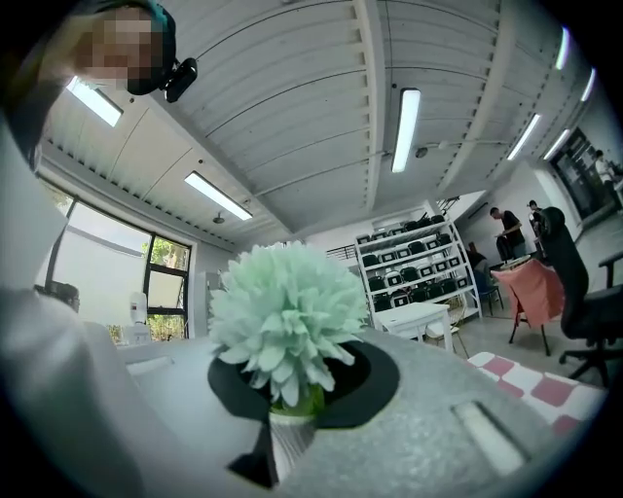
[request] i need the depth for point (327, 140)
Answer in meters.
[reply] 1.67
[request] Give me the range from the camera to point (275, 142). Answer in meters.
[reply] 1.59
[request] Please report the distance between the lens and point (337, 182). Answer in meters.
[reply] 2.45
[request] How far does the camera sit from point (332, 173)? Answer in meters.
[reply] 2.25
